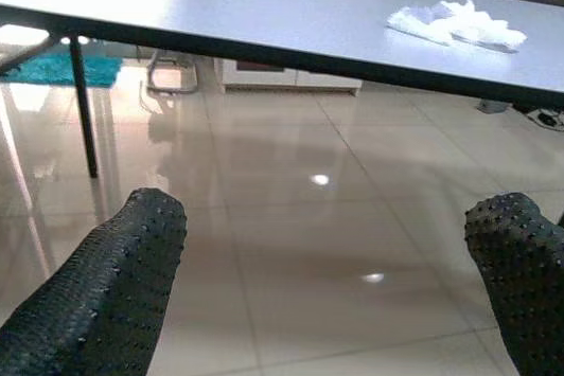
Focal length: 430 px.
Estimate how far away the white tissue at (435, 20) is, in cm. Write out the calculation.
Actual size ≈ 16.0 cm
Endpoints: (389, 17), (507, 26)
Size in pixels = √((507 - 389)² + (26 - 17)²) = 118 px
Depth = focal length · actual size / size in pixels = 430 · 16.0 / 118 = 58.3 cm
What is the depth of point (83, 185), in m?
1.216
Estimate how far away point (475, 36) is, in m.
0.569
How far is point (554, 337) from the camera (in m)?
0.073
